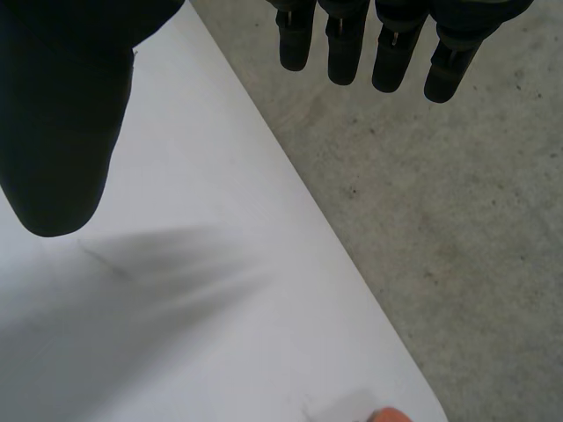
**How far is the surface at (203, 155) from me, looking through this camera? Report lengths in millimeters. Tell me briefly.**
About 428mm from the camera.

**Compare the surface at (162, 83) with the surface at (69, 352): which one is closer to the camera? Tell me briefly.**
The surface at (69, 352), it seems.

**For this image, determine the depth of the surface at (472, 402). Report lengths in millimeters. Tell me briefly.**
597mm.

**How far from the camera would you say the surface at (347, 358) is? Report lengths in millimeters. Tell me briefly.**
Looks like 429mm.

